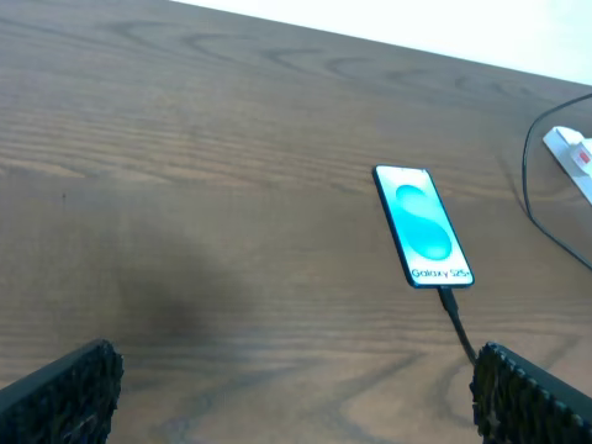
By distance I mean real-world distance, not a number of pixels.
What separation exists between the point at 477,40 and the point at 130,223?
0.70 m

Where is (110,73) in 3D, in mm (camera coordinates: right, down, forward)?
(-205, -164, 441)

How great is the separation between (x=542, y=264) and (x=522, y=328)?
0.11 metres

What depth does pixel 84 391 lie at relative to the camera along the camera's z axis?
0.267 feet

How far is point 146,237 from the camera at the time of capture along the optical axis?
1.094ft

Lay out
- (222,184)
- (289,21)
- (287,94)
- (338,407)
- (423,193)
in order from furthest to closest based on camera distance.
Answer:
1. (289,21)
2. (287,94)
3. (423,193)
4. (222,184)
5. (338,407)

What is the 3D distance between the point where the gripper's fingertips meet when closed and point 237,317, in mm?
228

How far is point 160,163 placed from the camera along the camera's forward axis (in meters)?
0.39

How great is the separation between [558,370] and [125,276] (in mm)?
398

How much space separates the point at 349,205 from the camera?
1.396ft

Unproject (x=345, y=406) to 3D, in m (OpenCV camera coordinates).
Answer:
(0.037, 0.138, 0.298)

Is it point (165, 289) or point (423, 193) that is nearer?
point (165, 289)

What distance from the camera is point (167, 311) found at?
30.2 cm

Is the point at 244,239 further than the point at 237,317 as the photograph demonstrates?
Yes

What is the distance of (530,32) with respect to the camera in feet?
2.42

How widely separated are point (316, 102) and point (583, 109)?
1.963 ft

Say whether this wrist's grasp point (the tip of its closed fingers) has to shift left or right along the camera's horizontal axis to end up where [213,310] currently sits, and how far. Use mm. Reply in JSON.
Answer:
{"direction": "left", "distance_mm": 64}

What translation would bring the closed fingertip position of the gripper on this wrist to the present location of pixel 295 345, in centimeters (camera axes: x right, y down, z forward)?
(-0.1, 6.4, 22.0)

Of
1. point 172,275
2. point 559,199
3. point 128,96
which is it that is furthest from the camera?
point 559,199

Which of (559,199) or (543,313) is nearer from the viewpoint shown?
(543,313)

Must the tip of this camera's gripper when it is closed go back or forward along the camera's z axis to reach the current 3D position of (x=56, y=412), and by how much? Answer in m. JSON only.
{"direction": "back", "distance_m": 0.022}

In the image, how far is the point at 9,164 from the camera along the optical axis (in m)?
0.34

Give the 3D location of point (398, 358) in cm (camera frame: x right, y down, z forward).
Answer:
(8.6, 11.4, 33.4)

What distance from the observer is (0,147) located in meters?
0.34

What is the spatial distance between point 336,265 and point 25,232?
25.6 centimetres

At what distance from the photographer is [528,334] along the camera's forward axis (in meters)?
0.39

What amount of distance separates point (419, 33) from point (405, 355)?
22.83 inches
